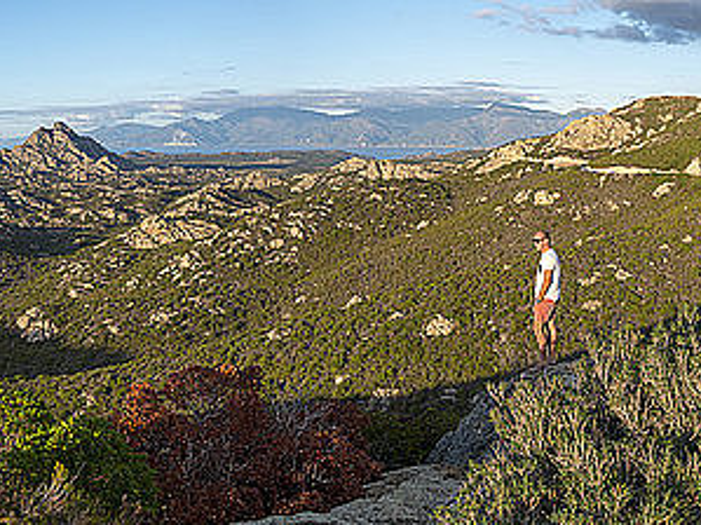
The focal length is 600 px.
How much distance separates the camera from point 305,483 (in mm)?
18514

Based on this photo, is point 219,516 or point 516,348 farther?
point 516,348

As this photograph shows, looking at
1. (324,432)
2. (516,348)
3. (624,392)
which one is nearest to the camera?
(624,392)

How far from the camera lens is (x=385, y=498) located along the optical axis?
16.8 m

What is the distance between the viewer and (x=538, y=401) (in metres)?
12.3

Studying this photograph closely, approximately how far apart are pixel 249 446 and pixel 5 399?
28.0 ft

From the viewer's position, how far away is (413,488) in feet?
57.3

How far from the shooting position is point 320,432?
20423 mm

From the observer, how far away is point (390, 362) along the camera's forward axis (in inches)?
2862

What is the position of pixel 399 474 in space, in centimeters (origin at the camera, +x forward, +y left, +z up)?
(1993, -151, -695)

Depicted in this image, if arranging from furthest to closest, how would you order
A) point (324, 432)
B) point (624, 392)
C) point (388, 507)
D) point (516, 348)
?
point (516, 348), point (324, 432), point (388, 507), point (624, 392)

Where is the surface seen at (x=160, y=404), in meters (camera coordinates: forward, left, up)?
(20.89, 6.88, -5.09)

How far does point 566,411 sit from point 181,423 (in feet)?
42.8

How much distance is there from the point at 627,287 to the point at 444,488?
65.8 metres

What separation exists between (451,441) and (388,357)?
52115 mm

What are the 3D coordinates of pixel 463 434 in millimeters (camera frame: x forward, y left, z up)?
(21319, -3773, -5969)

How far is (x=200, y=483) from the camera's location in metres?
18.2

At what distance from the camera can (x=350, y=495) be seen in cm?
1755

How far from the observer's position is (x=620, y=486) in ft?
32.2

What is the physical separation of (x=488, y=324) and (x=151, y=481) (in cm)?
6310

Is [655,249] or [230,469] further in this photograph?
[655,249]

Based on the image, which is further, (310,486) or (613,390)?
(310,486)

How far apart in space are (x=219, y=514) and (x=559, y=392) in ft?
31.4
